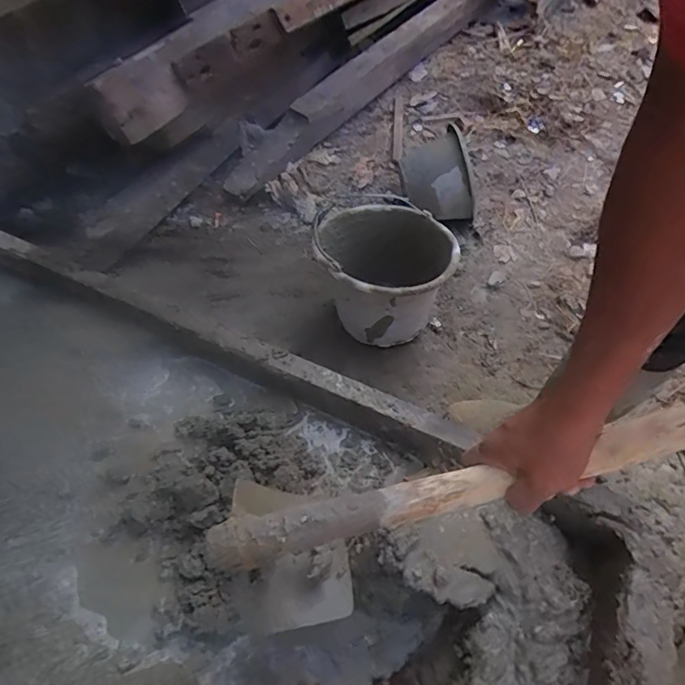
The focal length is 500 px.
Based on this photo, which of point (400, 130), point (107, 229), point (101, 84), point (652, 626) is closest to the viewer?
point (652, 626)

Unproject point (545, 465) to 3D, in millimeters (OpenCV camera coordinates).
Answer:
(174, 105, 430)

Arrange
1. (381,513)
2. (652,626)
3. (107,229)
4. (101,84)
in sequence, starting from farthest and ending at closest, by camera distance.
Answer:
(107,229)
(101,84)
(652,626)
(381,513)

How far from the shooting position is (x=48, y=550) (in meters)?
0.795

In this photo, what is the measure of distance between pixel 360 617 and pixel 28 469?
610 millimetres

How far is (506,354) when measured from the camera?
1138 millimetres

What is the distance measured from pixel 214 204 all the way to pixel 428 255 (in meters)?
0.619

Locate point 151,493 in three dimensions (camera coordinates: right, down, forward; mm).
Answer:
(-325, 258, 853)

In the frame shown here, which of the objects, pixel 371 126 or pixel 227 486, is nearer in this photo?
pixel 227 486

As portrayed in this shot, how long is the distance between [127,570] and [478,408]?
0.676 metres

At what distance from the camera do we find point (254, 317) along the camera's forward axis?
115.2 centimetres

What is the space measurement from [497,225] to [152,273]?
912 millimetres

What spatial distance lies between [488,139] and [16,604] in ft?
5.410

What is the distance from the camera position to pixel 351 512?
0.504 m

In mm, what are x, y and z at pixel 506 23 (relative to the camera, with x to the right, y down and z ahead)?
(664, -1293, 2034)

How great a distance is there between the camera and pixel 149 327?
3.280ft

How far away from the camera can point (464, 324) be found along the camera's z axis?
1.180m

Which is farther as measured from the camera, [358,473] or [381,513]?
[358,473]

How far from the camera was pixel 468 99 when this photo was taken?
1.727 m

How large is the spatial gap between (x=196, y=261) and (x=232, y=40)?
0.564 m

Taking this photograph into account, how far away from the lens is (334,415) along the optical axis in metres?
0.936

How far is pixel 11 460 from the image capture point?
2.827 ft

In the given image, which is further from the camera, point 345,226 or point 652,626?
point 345,226
